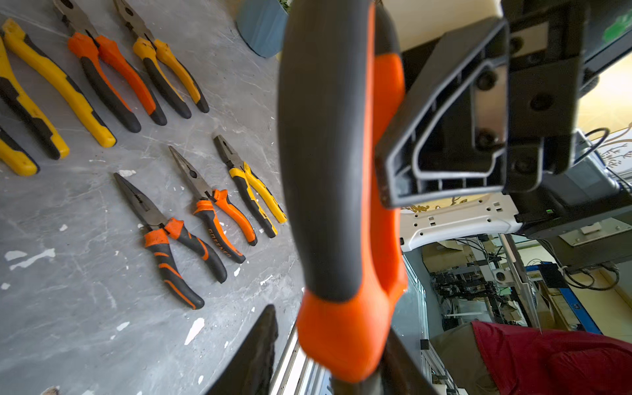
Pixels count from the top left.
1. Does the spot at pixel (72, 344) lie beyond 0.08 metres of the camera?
Yes
